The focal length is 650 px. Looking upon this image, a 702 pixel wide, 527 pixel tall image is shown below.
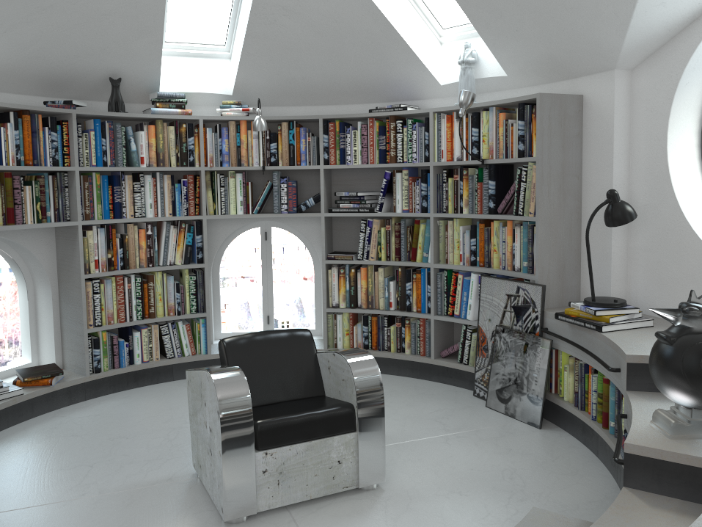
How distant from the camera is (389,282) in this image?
16.8 ft

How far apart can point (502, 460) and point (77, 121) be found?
3760mm

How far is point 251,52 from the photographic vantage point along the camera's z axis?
485 centimetres

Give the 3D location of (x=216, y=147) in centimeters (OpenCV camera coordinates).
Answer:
(-105, -91, 508)

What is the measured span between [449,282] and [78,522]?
2925 mm

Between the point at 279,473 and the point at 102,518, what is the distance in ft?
2.76

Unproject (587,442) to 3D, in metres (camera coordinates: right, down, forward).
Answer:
(1.34, 1.01, 3.71)

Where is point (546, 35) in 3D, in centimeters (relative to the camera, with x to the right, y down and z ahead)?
(119, -138, 390)

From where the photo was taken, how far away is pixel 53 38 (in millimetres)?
4160

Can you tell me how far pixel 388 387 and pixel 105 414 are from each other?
197 cm

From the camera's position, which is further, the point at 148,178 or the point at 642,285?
the point at 148,178

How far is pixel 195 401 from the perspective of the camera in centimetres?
332

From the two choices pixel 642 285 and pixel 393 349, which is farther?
pixel 393 349

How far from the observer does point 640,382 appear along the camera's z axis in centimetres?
306

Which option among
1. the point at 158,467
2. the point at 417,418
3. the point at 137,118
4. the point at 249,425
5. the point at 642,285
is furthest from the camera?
the point at 137,118

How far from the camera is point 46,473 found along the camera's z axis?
3512 mm

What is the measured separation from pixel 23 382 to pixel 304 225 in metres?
2.42

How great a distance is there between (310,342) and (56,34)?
2.59 meters

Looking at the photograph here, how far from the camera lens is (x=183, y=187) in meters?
5.04

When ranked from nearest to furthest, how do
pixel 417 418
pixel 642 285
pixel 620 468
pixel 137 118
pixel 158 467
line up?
pixel 620 468 → pixel 158 467 → pixel 642 285 → pixel 417 418 → pixel 137 118

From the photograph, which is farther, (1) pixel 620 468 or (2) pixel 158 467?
(2) pixel 158 467

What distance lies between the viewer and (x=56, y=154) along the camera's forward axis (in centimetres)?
444

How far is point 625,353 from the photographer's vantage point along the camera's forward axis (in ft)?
10.1
